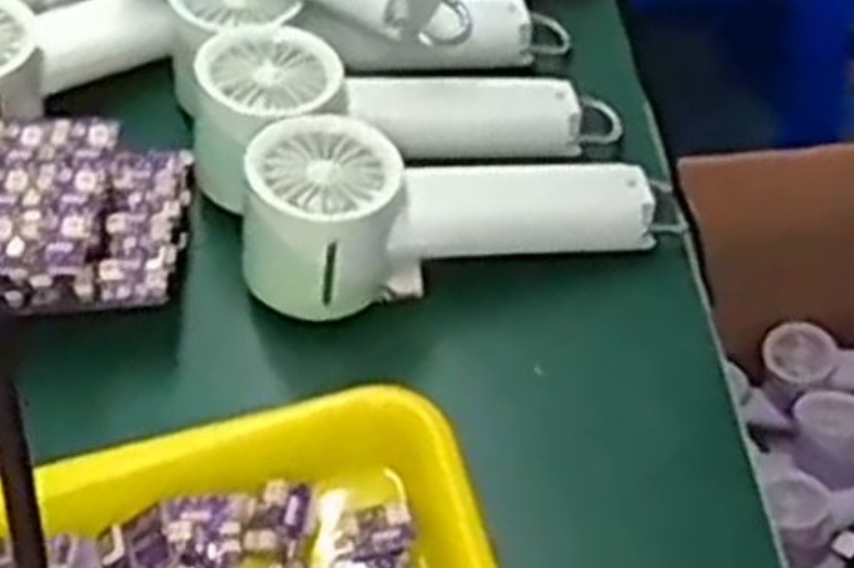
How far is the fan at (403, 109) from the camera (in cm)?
58.8
